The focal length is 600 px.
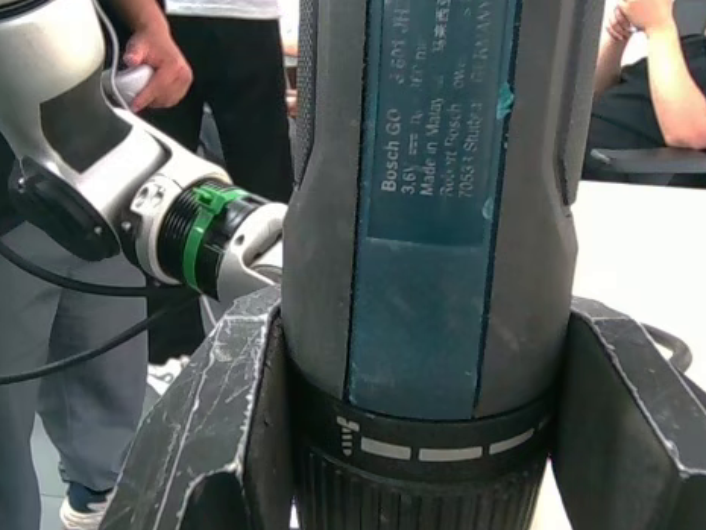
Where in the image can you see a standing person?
(175, 43)

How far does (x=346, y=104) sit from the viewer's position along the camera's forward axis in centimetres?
6.3

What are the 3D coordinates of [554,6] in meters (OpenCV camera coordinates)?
(0.021, -0.026, 0.059)

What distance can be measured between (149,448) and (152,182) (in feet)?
0.802

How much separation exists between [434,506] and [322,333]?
0.027 meters

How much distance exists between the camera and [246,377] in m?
0.068

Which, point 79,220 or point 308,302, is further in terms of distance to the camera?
point 79,220

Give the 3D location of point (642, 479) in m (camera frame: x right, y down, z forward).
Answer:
(0.030, 0.022, 0.061)

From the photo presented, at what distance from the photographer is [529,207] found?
6.4 cm

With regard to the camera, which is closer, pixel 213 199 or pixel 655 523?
pixel 655 523

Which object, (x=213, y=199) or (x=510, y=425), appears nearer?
(x=510, y=425)

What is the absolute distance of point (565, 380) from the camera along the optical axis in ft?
0.260

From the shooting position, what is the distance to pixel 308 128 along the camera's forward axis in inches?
2.65

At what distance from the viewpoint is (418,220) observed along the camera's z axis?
64 mm

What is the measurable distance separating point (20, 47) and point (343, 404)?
0.236 metres

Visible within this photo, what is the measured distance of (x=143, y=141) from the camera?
294 mm

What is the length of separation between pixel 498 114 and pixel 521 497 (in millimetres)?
53

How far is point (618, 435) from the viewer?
0.065 metres
